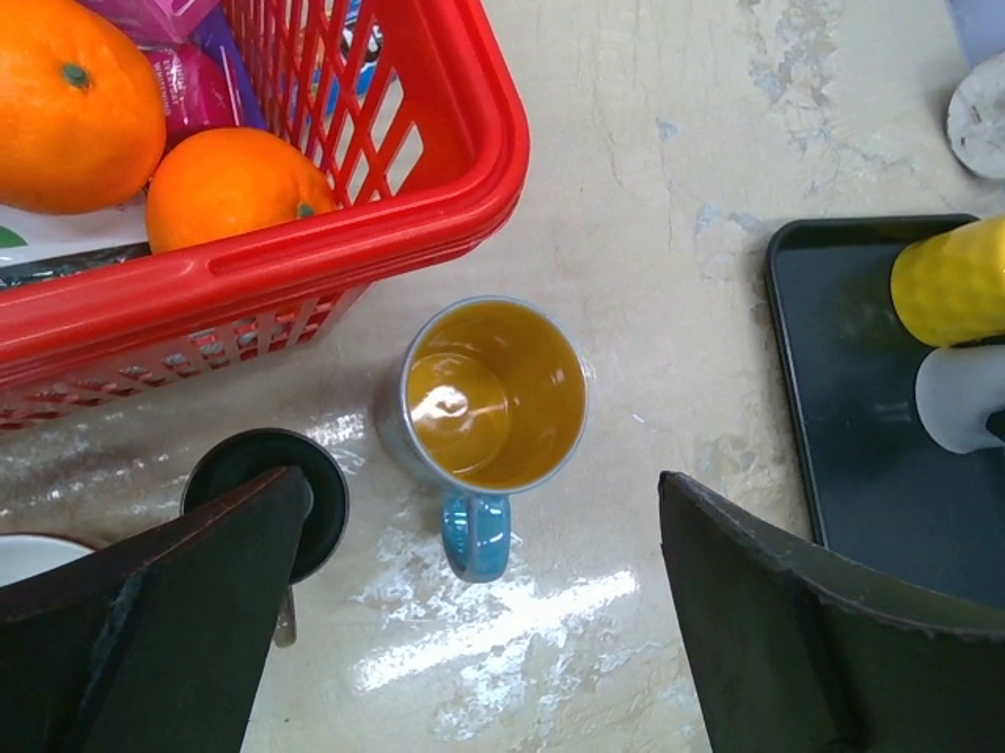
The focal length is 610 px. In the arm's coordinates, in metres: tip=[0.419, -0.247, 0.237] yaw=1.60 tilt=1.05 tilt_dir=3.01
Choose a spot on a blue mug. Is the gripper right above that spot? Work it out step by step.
Blue mug: at (482, 400)
Where the gripper would land: (390, 489)
Error right in the picture ~ 0.053 m
Error up in the picture ~ 0.053 m
Picture right, in the arm's axes = (cos(yaw), sin(yaw)) = (cos(1.60), sin(1.60)) = (-0.029, 1.000)
Picture up, in the arm's axes = (-sin(yaw), cos(yaw)) = (-1.000, -0.029)
Move = error right * picture right + error up * picture up = 0.053 * (-0.029, 1.000) + 0.053 * (-1.000, -0.029) = (-0.055, 0.051) m
Target = tip + move = (0.419, -0.247) + (-0.055, 0.051) = (0.364, -0.196) m
Distance to move = sqrt((-0.055)**2 + 0.051**2) = 0.075 m
Lined up (within 0.02 m)? 0.075 >= 0.02, so no
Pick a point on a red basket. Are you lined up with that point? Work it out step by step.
Red basket: at (424, 156)
Where the gripper would land: (390, 489)
Error right in the picture ~ -0.013 m (as if seen from straight overhead; perspective puts the point's pixel right of the landing spot)
Error up in the picture ~ 0.087 m
Picture right, in the arm's axes = (cos(yaw), sin(yaw)) = (cos(1.60), sin(1.60)) = (-0.029, 1.000)
Picture up, in the arm's axes = (-sin(yaw), cos(yaw)) = (-1.000, -0.029)
Move = error right * picture right + error up * picture up = -0.013 * (-0.029, 1.000) + 0.087 * (-1.000, -0.029) = (-0.087, -0.016) m
Target = tip + move = (0.419, -0.247) + (-0.087, -0.016) = (0.332, -0.263) m
Distance to move = sqrt((-0.087)**2 + (-0.016)**2) = 0.088 m
Lined up (within 0.02 m)? 0.088 >= 0.02, so no
